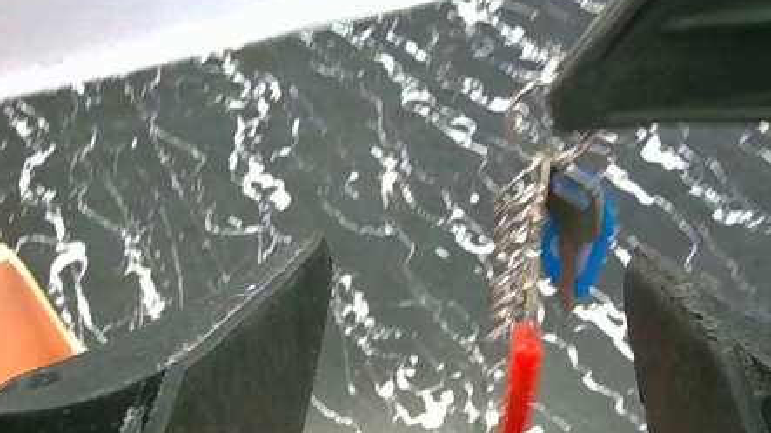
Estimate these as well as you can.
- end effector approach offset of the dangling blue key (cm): 3.0
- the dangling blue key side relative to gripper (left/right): right
